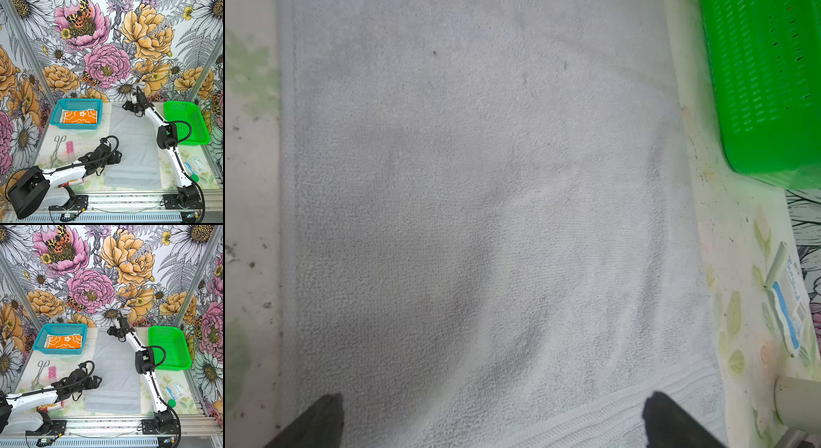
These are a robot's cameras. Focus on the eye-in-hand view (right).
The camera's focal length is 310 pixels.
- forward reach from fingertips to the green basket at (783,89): 265 mm
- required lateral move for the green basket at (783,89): Right
